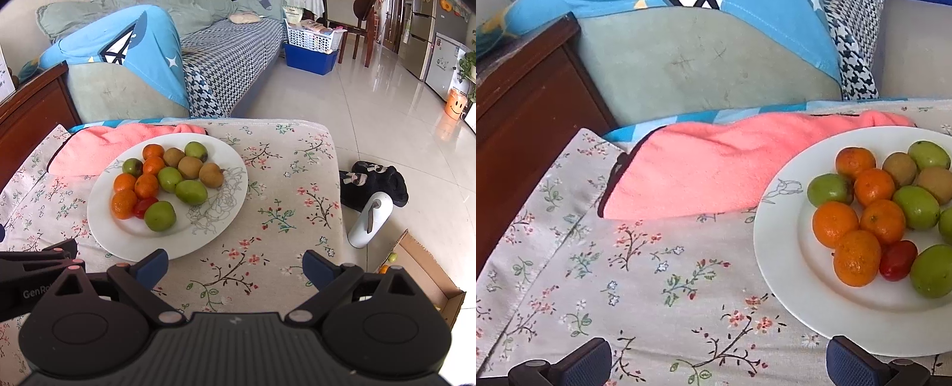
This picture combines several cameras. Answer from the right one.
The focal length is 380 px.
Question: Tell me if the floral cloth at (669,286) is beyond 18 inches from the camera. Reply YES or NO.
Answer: NO

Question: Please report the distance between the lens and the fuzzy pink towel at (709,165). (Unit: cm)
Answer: 33.2 centimetres

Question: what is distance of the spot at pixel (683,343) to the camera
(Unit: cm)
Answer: 23.9 centimetres

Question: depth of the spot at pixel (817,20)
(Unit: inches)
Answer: 14.0 inches

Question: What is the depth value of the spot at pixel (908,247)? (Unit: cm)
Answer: 21.0 centimetres

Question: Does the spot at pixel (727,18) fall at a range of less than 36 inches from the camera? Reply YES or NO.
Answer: YES

